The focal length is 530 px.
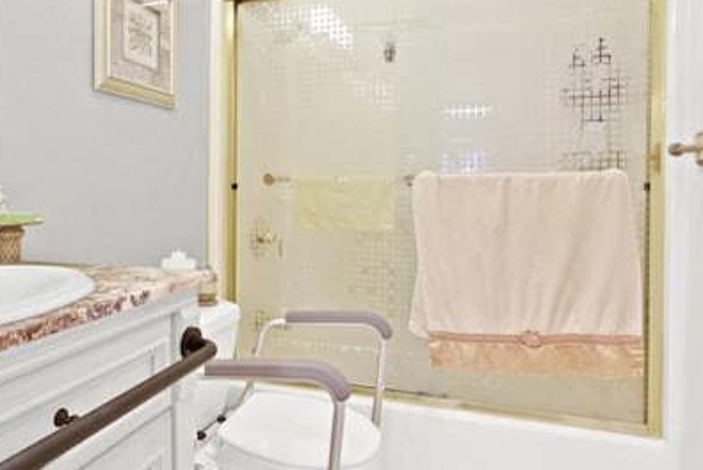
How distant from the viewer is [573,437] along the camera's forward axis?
5.62 ft

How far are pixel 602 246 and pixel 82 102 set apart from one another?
1503 mm

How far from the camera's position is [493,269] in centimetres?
172

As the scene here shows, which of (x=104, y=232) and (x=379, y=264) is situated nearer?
(x=104, y=232)

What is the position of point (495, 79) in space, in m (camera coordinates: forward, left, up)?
(1.78, -0.46, 0.52)

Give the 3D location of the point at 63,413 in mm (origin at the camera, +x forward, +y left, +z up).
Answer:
(604, 342, -211)

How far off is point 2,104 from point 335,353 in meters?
1.36

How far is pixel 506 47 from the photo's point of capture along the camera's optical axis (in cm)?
177

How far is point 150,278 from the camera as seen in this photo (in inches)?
32.2

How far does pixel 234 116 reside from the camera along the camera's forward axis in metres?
2.00

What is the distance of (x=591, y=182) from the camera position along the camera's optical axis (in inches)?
65.1

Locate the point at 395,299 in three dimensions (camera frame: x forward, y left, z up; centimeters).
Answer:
(189, -14, -22)

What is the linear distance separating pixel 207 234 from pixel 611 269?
1333mm

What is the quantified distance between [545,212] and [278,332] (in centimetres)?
103

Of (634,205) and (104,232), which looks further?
(634,205)

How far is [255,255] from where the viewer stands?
6.68 ft

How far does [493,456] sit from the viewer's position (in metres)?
1.76

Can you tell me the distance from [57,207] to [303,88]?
104 centimetres

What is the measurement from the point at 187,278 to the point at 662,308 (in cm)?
143

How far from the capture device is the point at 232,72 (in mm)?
1985

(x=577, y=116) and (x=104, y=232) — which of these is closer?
(x=104, y=232)
